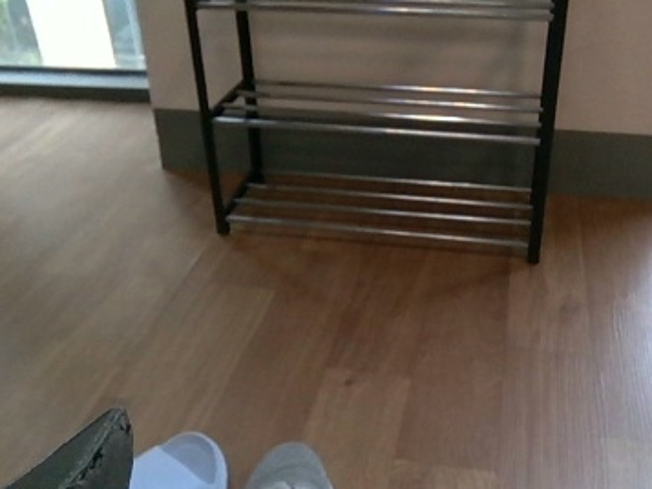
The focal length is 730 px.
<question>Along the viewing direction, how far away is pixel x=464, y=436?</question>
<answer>Estimated at 0.789 metres.</answer>
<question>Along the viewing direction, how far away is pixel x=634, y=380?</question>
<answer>Estimated at 0.853 metres.</answer>
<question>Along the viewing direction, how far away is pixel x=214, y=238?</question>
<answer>Estimated at 1.196 metres.</answer>
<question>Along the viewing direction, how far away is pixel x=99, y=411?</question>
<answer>Estimated at 0.854 metres.</answer>
